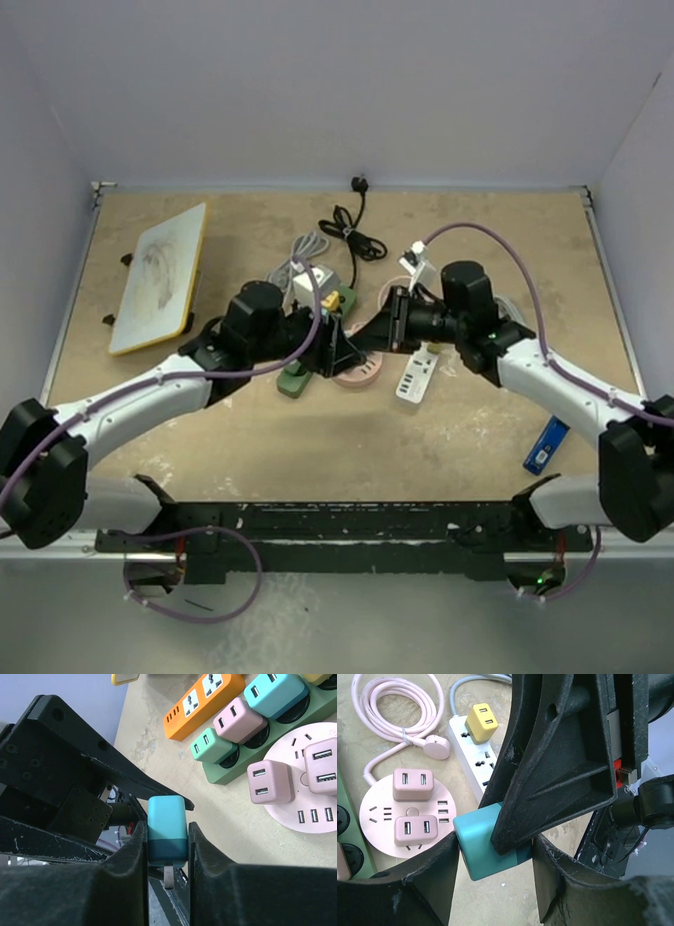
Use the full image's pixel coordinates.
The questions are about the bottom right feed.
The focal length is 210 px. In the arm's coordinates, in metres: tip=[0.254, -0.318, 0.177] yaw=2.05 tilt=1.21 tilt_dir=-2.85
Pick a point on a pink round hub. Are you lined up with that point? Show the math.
Pink round hub: at (376, 814)
Where the gripper would land, going straight down: (496, 835)
Gap right in the image ~ -0.091 m
Gap up in the image ~ 0.036 m
Image right, in the arm's axes = (cos(yaw), sin(yaw)) = (cos(2.05), sin(2.05)) = (-0.461, 0.887)
Image up, in the arm's axes = (-sin(yaw), cos(yaw)) = (-0.887, -0.461)
Move = gap right * image right + gap up * image up = -0.091 * (-0.461, 0.887) + 0.036 * (-0.887, -0.461) = (0.010, -0.097) m
New position = tip + move = (0.254, -0.318) + (0.010, -0.097) = (0.264, -0.415) m
Distance to move = sqrt(0.010**2 + (-0.097)**2) = 0.098 m
Lined up (within 0.02 m)? 0.098 >= 0.02, so no
